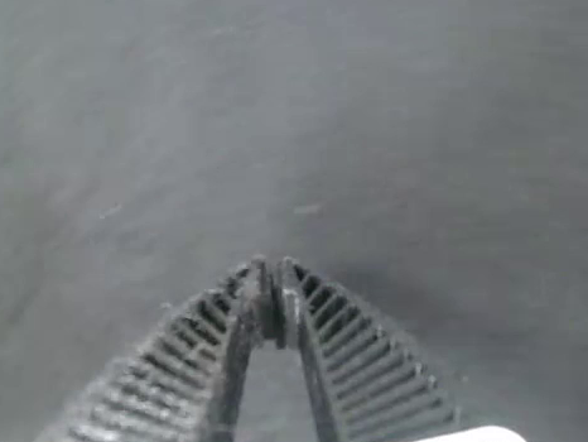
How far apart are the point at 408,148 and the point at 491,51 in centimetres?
3.2

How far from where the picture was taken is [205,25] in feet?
0.48

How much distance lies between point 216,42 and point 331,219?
5.4 centimetres

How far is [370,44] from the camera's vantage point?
0.465ft

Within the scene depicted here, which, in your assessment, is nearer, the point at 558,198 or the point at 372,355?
the point at 372,355

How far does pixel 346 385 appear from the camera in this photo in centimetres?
9.1

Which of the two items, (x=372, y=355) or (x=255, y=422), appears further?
(x=255, y=422)

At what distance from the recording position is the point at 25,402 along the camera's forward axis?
0.15m

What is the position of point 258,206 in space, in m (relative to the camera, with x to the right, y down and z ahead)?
(-0.009, -0.004, 0.145)

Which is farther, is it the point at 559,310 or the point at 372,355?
the point at 559,310

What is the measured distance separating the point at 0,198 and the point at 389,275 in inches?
3.98

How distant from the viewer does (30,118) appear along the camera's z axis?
151mm

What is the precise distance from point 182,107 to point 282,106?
2.5 centimetres

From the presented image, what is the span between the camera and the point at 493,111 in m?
0.14

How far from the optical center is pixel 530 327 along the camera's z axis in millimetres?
138

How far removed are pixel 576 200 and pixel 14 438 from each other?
15.3cm

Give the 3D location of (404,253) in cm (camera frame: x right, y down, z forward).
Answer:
(2.8, 0.8, 14.1)

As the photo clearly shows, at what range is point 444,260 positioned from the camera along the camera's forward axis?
0.460 feet

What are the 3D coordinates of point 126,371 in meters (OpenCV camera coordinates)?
(-0.026, 0.024, 0.094)

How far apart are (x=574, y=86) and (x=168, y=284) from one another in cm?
11.3

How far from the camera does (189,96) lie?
147 millimetres
